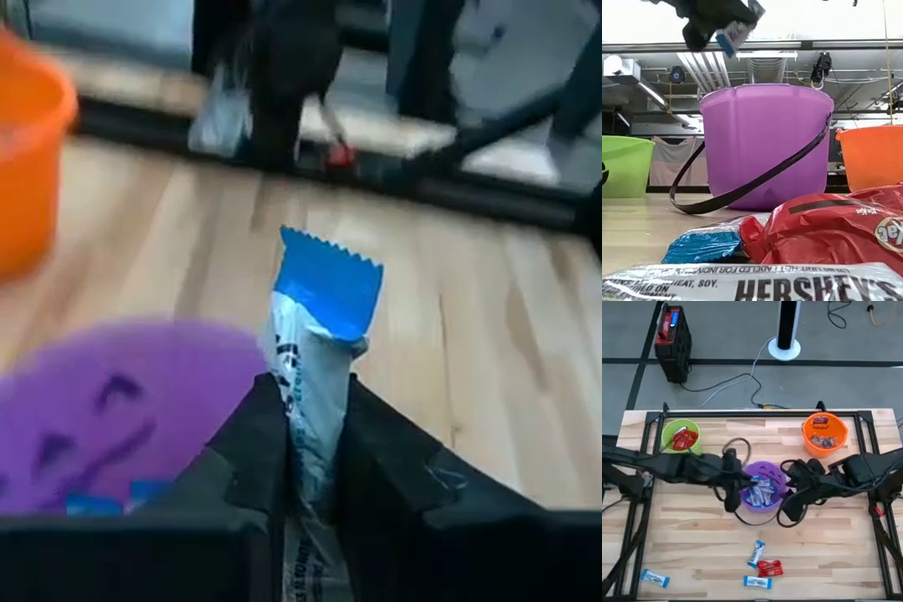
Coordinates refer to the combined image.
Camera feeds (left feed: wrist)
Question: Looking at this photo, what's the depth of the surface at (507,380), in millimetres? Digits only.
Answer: 448

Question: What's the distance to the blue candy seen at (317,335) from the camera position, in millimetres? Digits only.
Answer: 91

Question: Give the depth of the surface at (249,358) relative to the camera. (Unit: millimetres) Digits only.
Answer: 254

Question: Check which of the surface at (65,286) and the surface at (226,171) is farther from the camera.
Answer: surface at (226,171)

